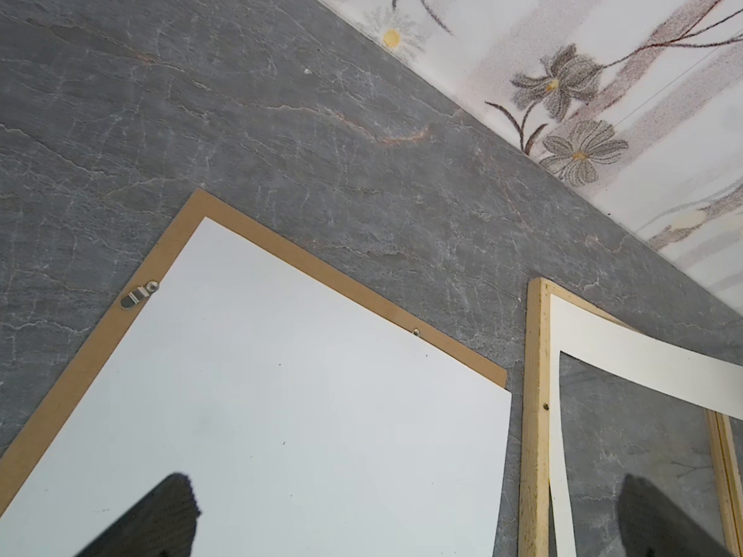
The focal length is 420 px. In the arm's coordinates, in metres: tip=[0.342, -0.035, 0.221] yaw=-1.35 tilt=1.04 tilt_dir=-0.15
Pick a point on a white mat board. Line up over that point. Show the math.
White mat board: at (334, 435)
Where the gripper would land: (220, 489)
Error right in the picture ~ 0.069 m
Error up in the picture ~ 0.031 m
Picture right, in the arm's axes = (cos(yaw), sin(yaw)) = (cos(-1.35), sin(-1.35)) = (0.219, -0.976)
Picture up, in the arm's axes = (-sin(yaw), cos(yaw)) = (0.976, 0.219)
Move = error right * picture right + error up * picture up = 0.069 * (0.219, -0.976) + 0.031 * (0.976, 0.219) = (0.045, -0.061) m
New position = tip + move = (0.342, -0.035) + (0.045, -0.061) = (0.387, -0.096) m
Length of the move = sqrt(0.045**2 + (-0.061)**2) = 0.076 m
Lined up to begin with (within 0.02 m)? 0.076 >= 0.02, so no
